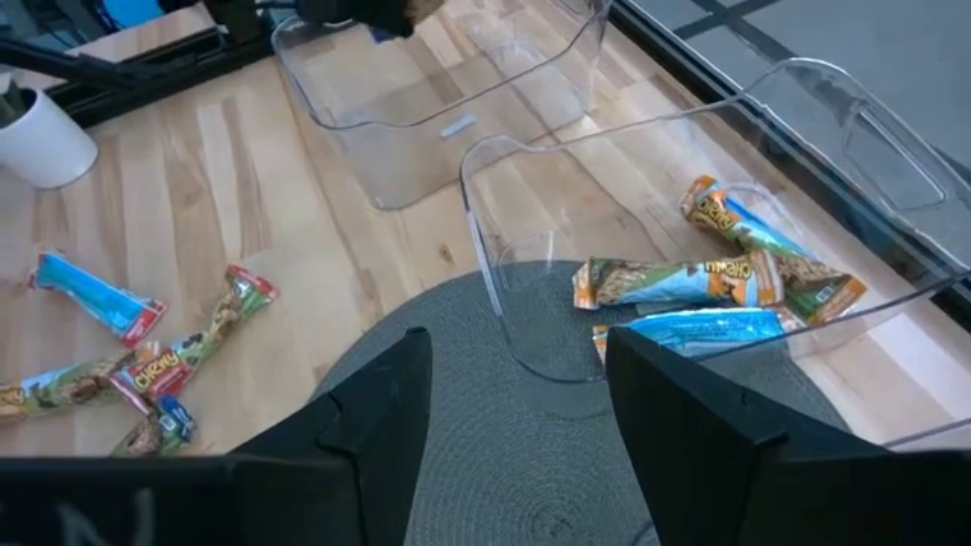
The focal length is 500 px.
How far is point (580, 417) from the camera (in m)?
0.320
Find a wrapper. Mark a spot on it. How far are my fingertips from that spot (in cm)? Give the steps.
Where the fingertips would meet: at (530, 355), depth ≈ 10.9 cm
Wrapper: at (739, 281), depth ≈ 32.6 cm
Ahead = object depth - fingertip depth = 32.6 - 10.9 = 21.7 cm
Right of the fingertips ≈ 15.9 cm
Down from the fingertips ≈ -1.2 cm
Total distance = √(ahead² + right² + down²) = √(21.7² + 15.9² + (-1.2)²) = 26.9 cm
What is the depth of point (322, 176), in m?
0.468
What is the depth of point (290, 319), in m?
0.389
